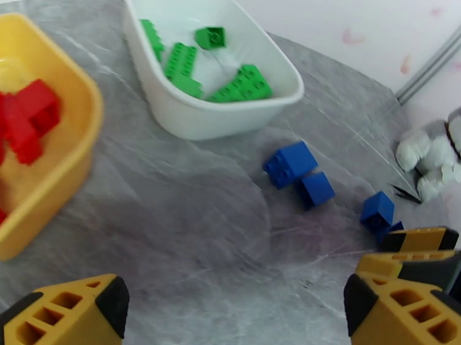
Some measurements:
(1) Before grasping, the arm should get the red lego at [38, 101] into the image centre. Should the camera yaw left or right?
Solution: Left
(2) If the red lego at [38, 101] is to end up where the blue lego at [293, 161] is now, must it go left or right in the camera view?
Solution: Right
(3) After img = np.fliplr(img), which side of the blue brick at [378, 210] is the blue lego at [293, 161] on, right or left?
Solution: Right
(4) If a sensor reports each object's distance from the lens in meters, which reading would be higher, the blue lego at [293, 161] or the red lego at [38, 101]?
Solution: The blue lego
